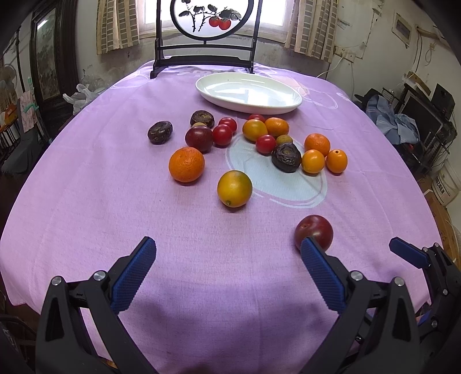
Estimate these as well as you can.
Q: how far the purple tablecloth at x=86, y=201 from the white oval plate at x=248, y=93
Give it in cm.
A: approx. 42.0 cm
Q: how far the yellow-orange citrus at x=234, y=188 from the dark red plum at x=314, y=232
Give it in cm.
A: approx. 9.0 cm
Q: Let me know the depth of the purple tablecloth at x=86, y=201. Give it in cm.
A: approx. 17.7 cm
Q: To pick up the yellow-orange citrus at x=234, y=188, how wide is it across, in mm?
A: approx. 37 mm
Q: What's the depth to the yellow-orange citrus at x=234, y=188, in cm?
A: approx. 17.7 cm
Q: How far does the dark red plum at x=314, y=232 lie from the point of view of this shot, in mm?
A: approx. 150 mm
